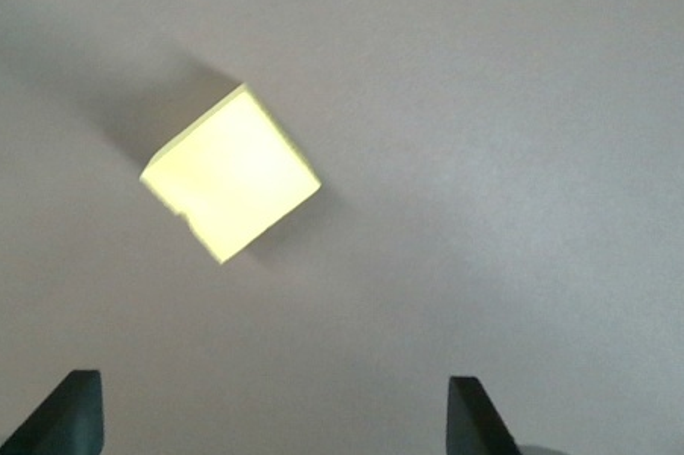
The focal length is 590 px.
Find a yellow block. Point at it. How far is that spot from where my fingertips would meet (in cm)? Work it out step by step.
Where the fingertips would meet: at (275, 406), depth ≈ 16.4 cm
Yellow block: at (228, 173), depth ≈ 28.0 cm
Ahead = object depth - fingertip depth = 28.0 - 16.4 = 11.6 cm
Right of the fingertips ≈ -3.0 cm
Down from the fingertips ≈ -6.7 cm
Distance = √(ahead² + right² + down²) = √(11.6² + (-3.0)² + (-6.7)²) = 13.7 cm
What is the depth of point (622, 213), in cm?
37.8
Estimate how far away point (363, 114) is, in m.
0.341
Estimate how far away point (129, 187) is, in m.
0.334
